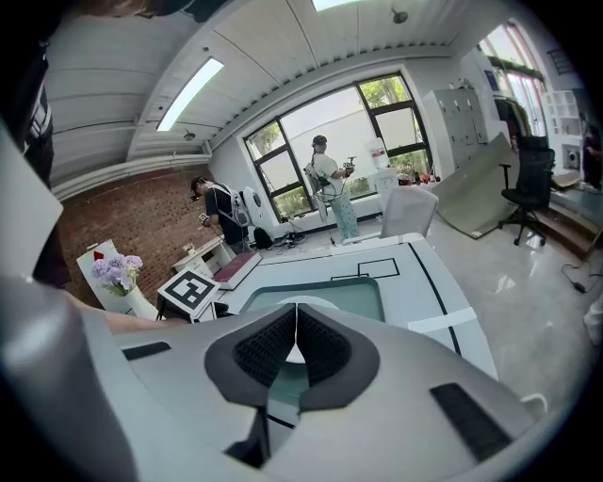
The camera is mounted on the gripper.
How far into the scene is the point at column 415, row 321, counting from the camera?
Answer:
The depth is 0.6 feet.
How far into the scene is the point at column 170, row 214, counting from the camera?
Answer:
The depth is 7.3 feet.
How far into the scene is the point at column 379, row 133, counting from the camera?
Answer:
The depth is 6.8 feet.
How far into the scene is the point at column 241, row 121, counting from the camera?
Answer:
The depth is 7.8 feet.
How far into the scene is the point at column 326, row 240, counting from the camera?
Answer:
The depth is 8.2 feet.
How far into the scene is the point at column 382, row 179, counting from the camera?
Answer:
The depth is 6.3 feet.
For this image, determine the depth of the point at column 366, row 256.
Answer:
The camera is 1.3 feet from the point at column 366, row 256.
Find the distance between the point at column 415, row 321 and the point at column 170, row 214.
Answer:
About 11.3 feet, straight-line.
